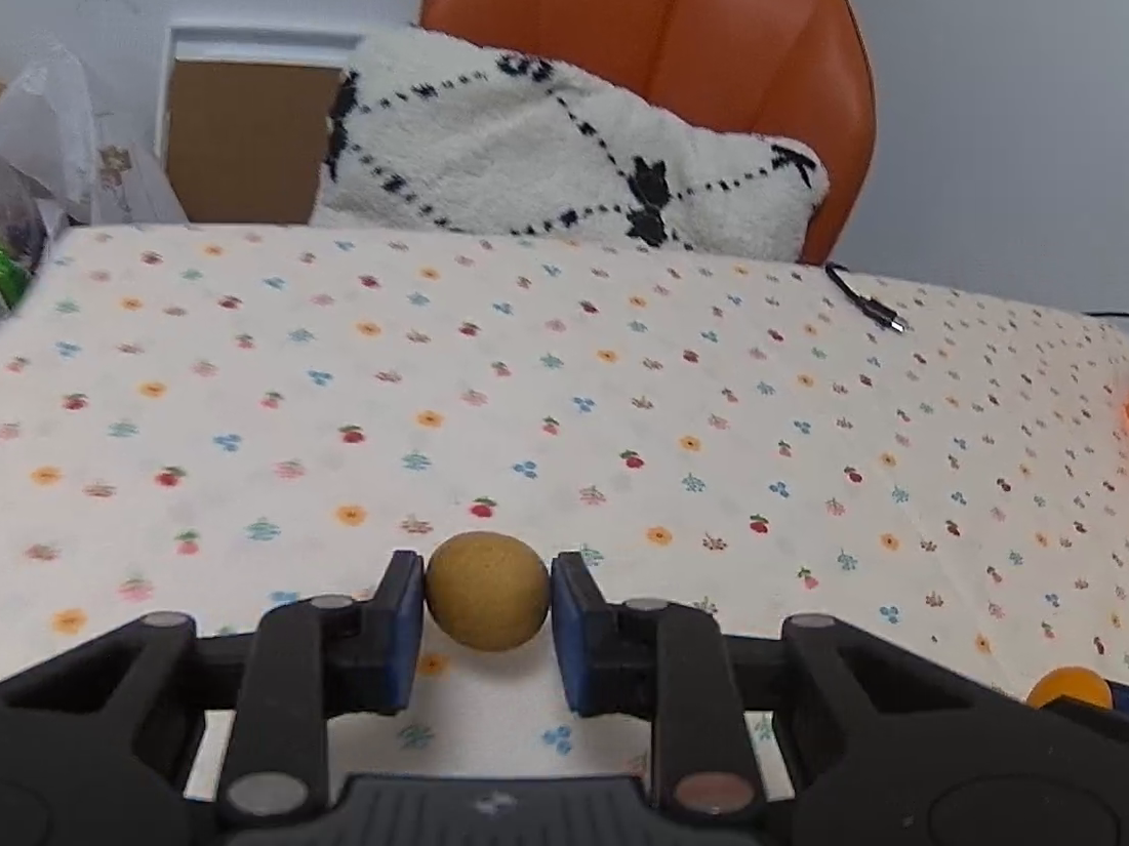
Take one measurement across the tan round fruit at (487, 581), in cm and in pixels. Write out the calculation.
Actual size ≈ 2.5 cm
Endpoints: (487, 532), (487, 652)
Apparent size = 652 - 532 = 120 px
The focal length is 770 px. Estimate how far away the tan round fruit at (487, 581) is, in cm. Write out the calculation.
Depth = focal length · actual size / apparent size = 770 · 2.5 / 120 = 16.0 cm
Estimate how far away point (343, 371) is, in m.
0.250
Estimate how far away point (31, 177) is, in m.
1.146
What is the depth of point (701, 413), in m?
0.270
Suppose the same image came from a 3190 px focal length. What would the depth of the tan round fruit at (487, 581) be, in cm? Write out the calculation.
Depth = focal length · actual size / apparent size = 3190 · 2.5 / 120 = 66.5 cm
